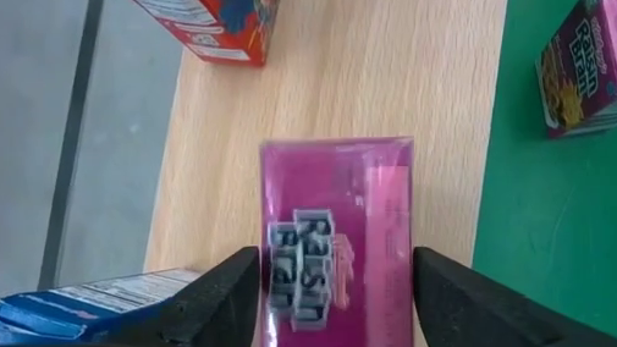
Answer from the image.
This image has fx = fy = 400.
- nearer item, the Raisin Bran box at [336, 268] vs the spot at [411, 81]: the Raisin Bran box at [336, 268]
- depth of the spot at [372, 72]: 233 mm
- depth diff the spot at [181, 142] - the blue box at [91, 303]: 115 mm
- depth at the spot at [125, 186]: 1370 mm
